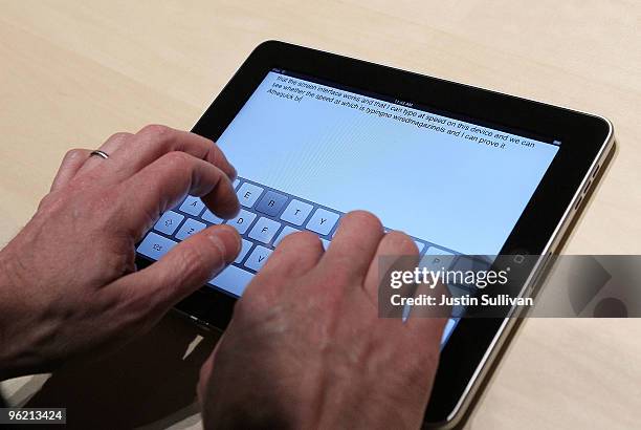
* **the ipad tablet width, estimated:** 9.2 inches.
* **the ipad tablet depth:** 26.7 inches.
